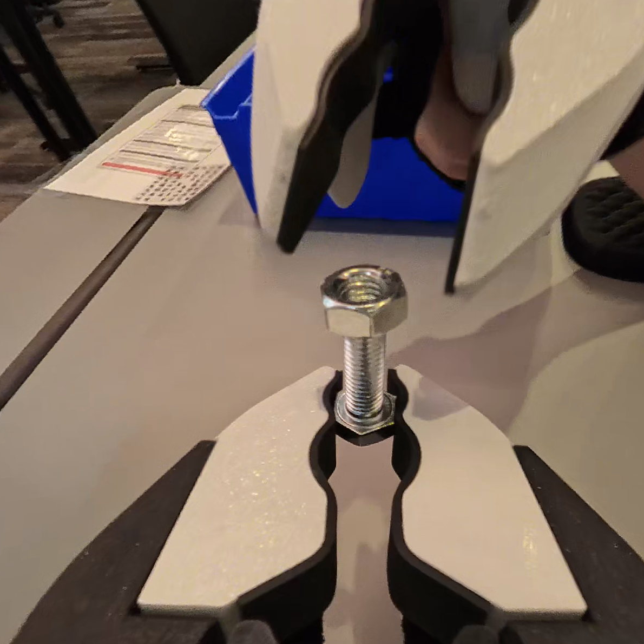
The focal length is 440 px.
Input: Looking at this photo, what's the depth of the point at (504, 269), in mm? Reply in plain English.
Output: Its depth is about 356 millimetres.
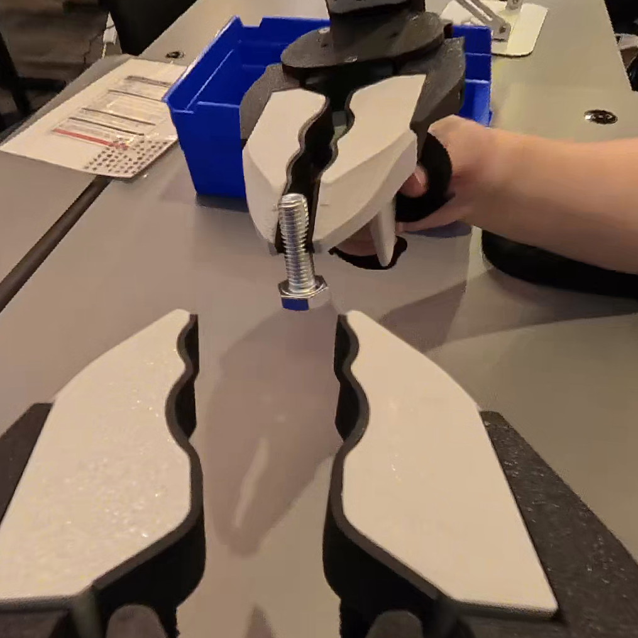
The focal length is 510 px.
Input: Looking at this photo, what's the depth of the point at (13, 40), in mm? Reply in plain English.
Output: Its depth is about 2731 millimetres.
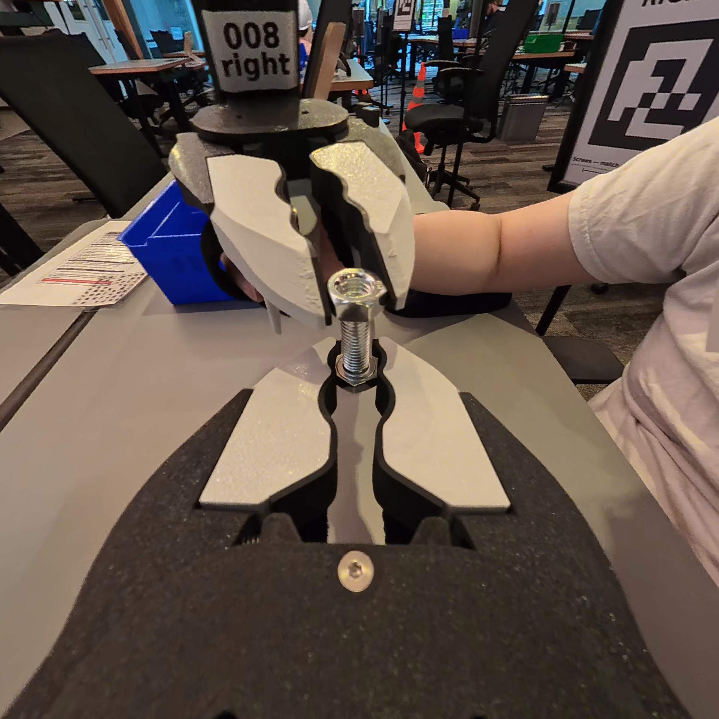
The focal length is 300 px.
Input: Looking at this photo, what's the depth of the point at (44, 394), in mm? Reply in plain English.
Output: Its depth is about 324 millimetres.
